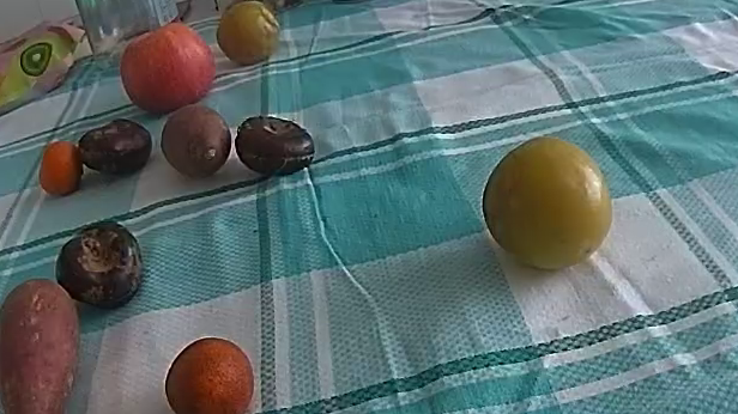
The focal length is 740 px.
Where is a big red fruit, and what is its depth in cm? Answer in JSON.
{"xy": [165, 66], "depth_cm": 45.5}
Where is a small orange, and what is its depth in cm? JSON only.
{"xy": [211, 383], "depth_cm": 23.3}
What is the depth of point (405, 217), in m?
0.337
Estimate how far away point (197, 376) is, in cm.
23.4
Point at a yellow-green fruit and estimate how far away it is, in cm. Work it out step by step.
Position in the image: (545, 205)
Opposite edges: (504, 157), (592, 255)
Apparent size = √((592 − 504)² + (255 − 157)²) = 132 px
Physical size ≈ 5.0 cm
Depth = focal length × physical size / apparent size = 740 × 5.0 / 132 = 28.0 cm
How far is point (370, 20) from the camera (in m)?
0.567
